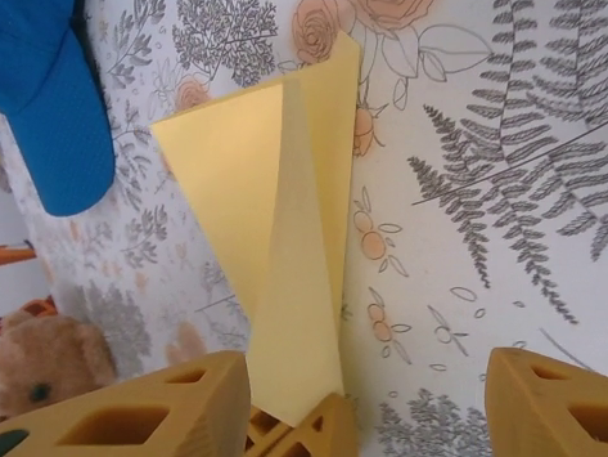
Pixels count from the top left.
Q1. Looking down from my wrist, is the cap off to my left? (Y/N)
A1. Y

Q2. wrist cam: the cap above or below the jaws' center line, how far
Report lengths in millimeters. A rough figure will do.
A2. up: 15mm

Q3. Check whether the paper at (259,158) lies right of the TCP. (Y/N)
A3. N

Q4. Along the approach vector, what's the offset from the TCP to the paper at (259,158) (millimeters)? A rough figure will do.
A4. 117mm

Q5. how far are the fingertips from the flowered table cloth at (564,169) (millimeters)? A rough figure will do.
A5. 79mm

